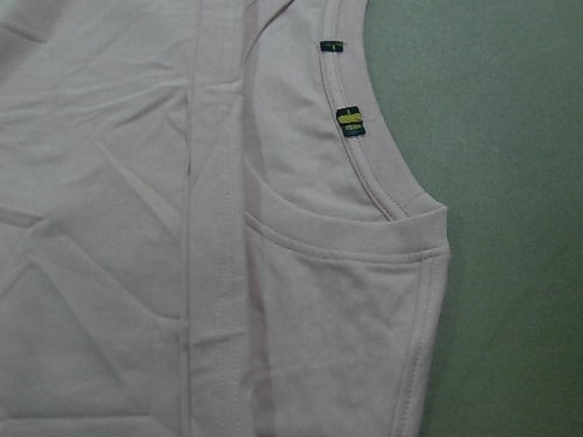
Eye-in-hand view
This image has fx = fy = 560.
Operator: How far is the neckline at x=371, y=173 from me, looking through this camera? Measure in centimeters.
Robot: Along the camera's viewing axis, the neckline at x=371, y=173 is 26 cm out.
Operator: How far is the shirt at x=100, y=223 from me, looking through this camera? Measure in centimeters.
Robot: Along the camera's viewing axis, the shirt at x=100, y=223 is 26 cm out.
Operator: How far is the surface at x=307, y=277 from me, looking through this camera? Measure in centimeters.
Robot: Along the camera's viewing axis, the surface at x=307, y=277 is 24 cm out.
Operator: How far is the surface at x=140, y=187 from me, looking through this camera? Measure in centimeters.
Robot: Along the camera's viewing axis, the surface at x=140, y=187 is 27 cm out.
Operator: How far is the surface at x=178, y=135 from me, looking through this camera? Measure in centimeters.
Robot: Along the camera's viewing axis, the surface at x=178, y=135 is 28 cm out.
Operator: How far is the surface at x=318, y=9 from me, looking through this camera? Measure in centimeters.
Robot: Along the camera's viewing axis, the surface at x=318, y=9 is 31 cm out.
